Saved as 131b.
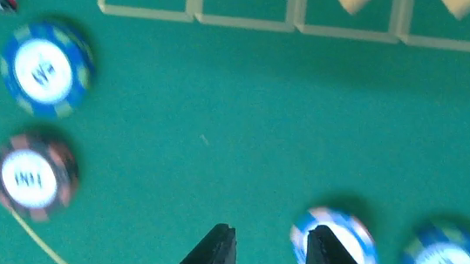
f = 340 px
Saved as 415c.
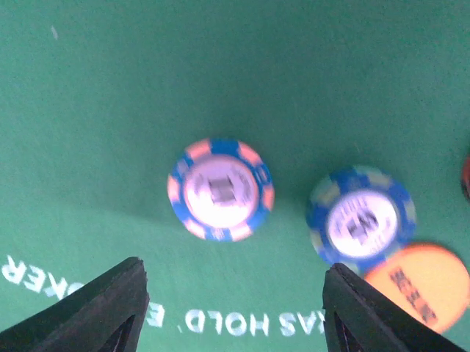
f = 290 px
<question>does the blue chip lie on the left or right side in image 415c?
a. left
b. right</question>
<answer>b. right</answer>
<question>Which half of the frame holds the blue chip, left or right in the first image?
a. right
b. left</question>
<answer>b. left</answer>
